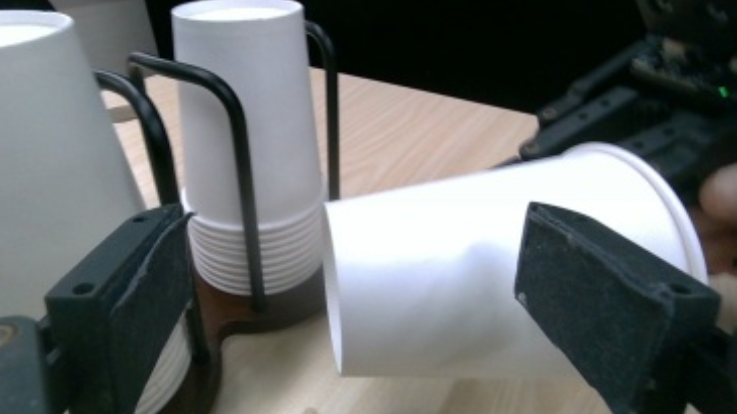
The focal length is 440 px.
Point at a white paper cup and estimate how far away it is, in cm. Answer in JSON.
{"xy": [429, 318], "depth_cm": 11.5}
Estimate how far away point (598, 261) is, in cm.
7.0
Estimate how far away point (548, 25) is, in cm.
95.2
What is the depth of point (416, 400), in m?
0.190
